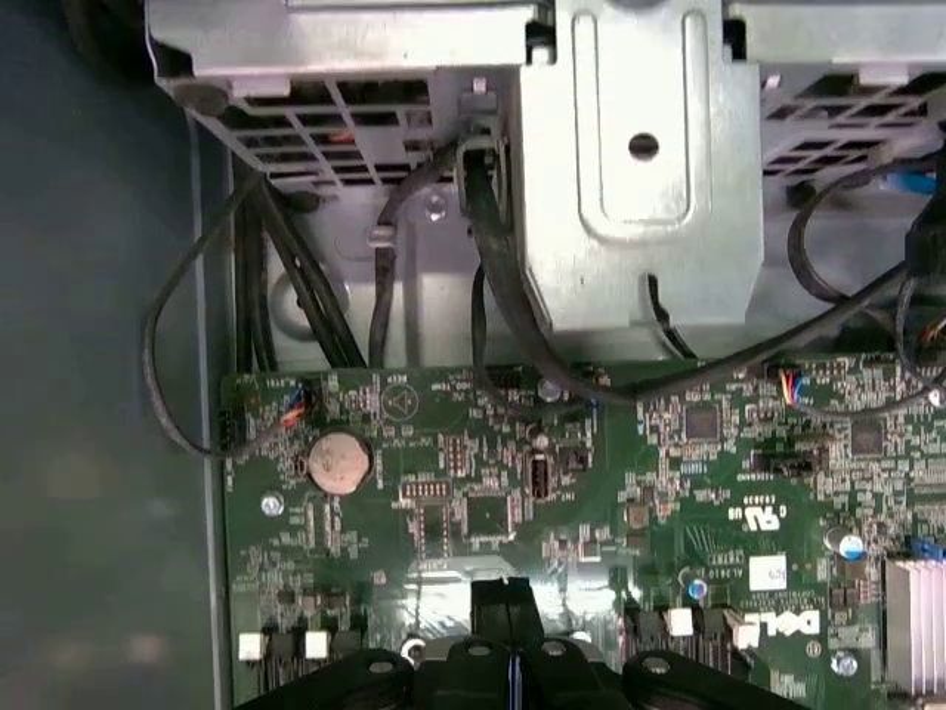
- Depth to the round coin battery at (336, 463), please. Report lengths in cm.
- 19.1 centimeters.
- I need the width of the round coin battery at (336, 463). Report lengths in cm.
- 2.0 centimeters.
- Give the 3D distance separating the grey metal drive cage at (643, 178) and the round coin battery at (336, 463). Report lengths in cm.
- 12.9 centimeters.
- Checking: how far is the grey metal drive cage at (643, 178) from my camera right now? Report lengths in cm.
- 11.6 centimeters.
